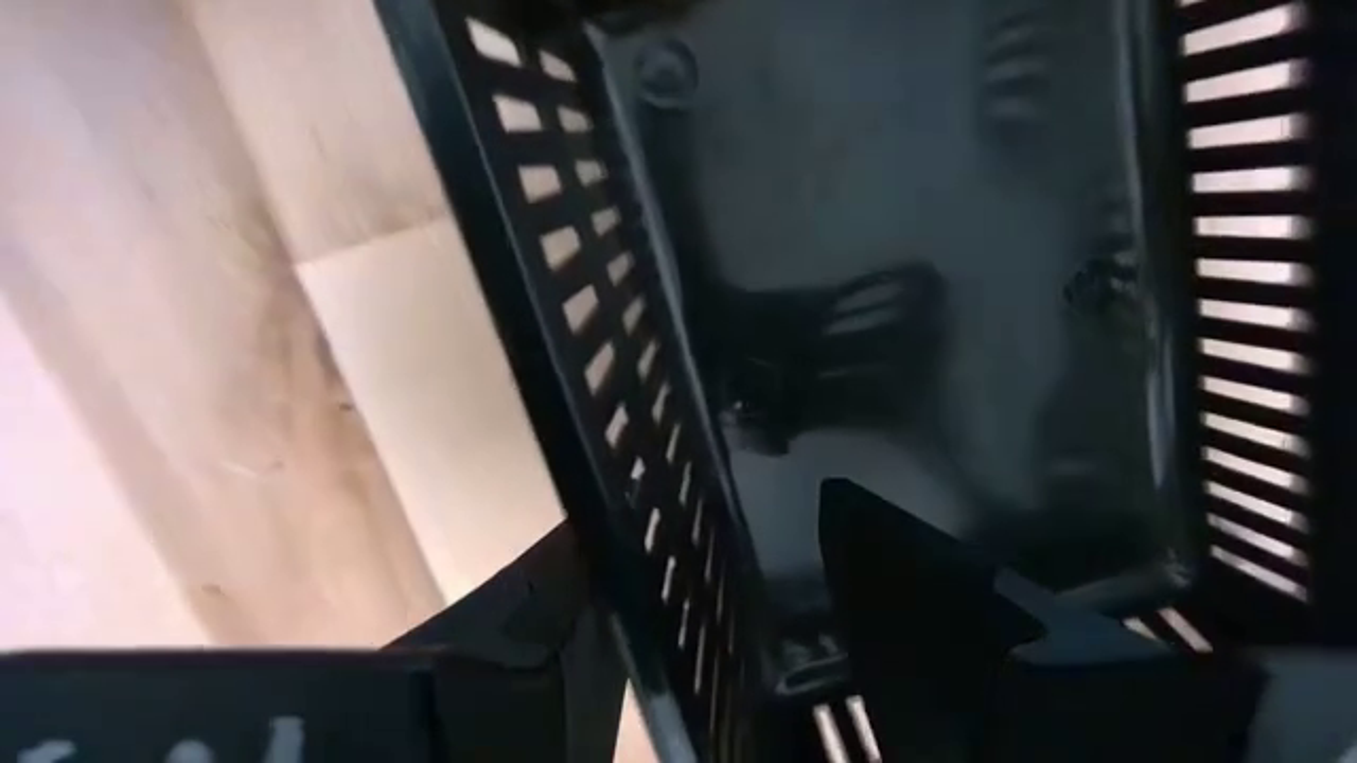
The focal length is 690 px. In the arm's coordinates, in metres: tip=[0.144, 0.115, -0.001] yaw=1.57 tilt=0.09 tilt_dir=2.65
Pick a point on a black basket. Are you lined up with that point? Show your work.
Black basket: pixel (747, 698)
Going straight down, the gripper lands at: (727, 461)
Error right in the picture ~ 0.003 m
Error up in the picture ~ -0.040 m
Picture right, in the arm's axes = (cos(yaw), sin(yaw)) = (cos(1.57), sin(1.57)) = (0.001, 1.000)
Picture up, in the arm's axes = (-sin(yaw), cos(yaw)) = (-1.000, 0.001)
Move = error right * picture right + error up * picture up = 0.003 * (0.001, 1.000) + (-0.040) * (-1.000, 0.001) = (0.040, 0.003) m
Target = tip + move = (0.144, 0.115) + (0.040, 0.003) = (0.184, 0.118) m
Distance to move = sqrt(0.040**2 + 0.003**2) = 0.040 m
Lined up (within 0.02 m)? 0.040 >= 0.02, so no
